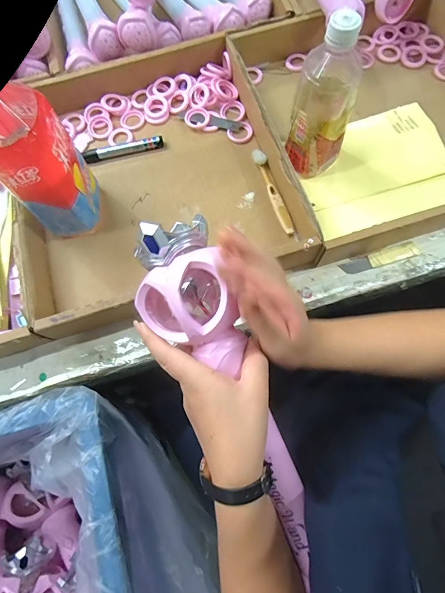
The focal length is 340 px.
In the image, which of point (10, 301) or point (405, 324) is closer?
point (405, 324)

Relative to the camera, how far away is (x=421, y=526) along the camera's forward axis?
20.4 centimetres

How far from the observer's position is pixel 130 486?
426mm

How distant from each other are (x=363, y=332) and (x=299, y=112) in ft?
0.867

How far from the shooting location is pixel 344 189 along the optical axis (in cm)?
47.6

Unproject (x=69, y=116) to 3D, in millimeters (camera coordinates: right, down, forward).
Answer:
(-237, -279, 526)

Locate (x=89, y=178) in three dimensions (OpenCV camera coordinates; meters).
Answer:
(-0.170, -0.151, 0.434)

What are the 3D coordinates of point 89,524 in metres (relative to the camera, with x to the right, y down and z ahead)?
(-0.135, 0.232, 0.345)

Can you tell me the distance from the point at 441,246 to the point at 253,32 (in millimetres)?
414

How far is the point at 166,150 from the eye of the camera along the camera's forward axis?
0.505 metres

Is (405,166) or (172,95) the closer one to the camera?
(405,166)

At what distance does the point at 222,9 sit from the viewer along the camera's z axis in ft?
1.747

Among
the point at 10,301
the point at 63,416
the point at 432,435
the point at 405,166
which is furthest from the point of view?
the point at 405,166

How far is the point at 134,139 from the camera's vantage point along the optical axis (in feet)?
1.664

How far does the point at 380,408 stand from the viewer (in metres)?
0.385

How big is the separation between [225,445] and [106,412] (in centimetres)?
20.3

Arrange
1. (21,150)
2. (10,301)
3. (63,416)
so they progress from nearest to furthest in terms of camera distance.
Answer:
(21,150) → (63,416) → (10,301)

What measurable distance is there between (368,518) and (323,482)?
96 mm

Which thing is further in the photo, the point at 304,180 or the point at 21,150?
the point at 304,180

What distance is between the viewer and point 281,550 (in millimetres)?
294

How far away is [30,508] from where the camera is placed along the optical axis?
506mm

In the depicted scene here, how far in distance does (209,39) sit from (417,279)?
46.0 centimetres

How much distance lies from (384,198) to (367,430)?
0.990 feet
